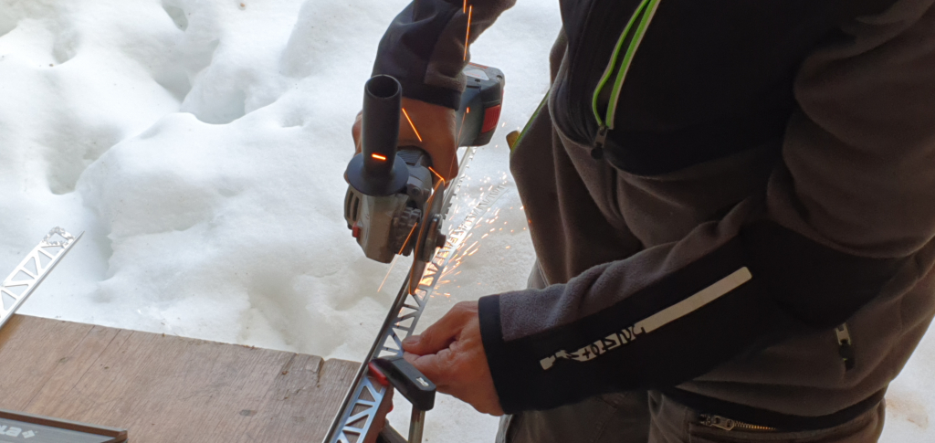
Input: Out of the spot at (x=597, y=58) and the angle grinder handle seen at (x=381, y=124), which one is the farther away?
(A) the angle grinder handle seen at (x=381, y=124) (B) the spot at (x=597, y=58)
Output: A
Input: Out of the spot at (x=814, y=163) and the cordless angle grinder seen at (x=405, y=170), which one is the farther away?
(A) the cordless angle grinder seen at (x=405, y=170) (B) the spot at (x=814, y=163)
Output: A
Input: Say the depth of the spot at (x=615, y=378).
(A) 653 millimetres (B) 1430 millimetres (C) 3133 millimetres (D) 298 millimetres
Output: A
Input: Depth to the spot at (x=614, y=293), please.
(A) 641 millimetres (B) 1260 millimetres (C) 4872 millimetres (D) 2477 millimetres
Output: A
